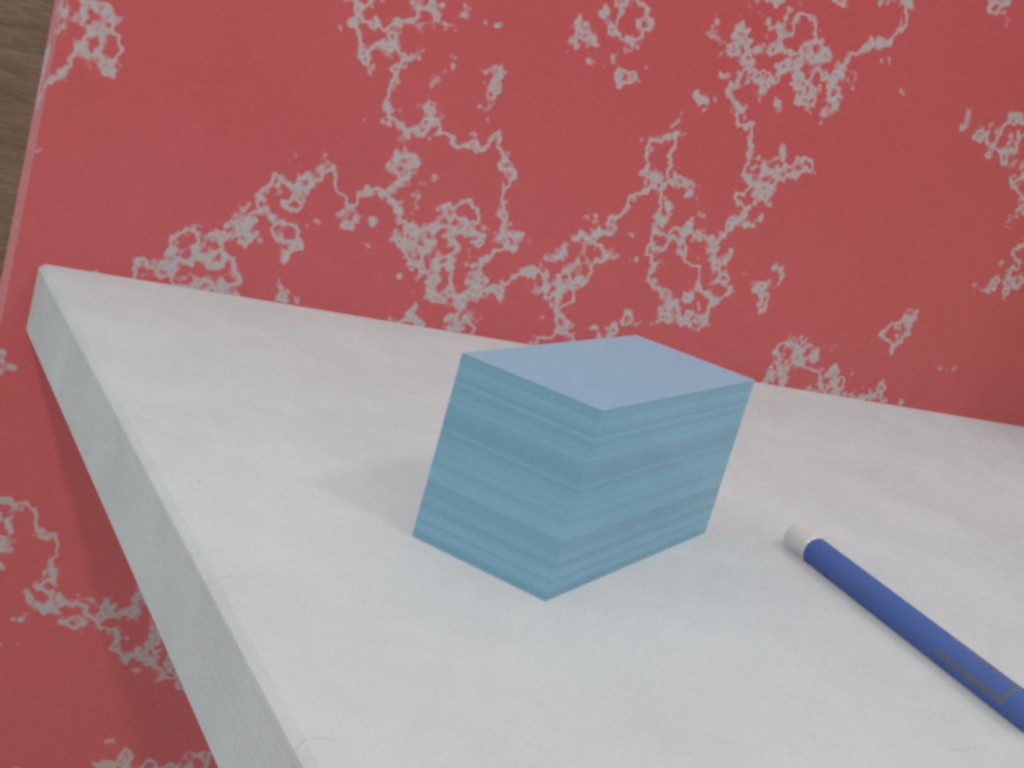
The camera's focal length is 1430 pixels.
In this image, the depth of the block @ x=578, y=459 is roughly thirty-six centimetres.
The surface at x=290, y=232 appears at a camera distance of sixty-one centimetres.
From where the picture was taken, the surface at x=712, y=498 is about forty-six centimetres away.
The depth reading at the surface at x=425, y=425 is fifty centimetres.
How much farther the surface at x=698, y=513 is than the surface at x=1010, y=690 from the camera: eight centimetres.
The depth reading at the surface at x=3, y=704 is sixty-two centimetres.
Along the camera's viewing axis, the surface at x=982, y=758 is thirty-five centimetres out.
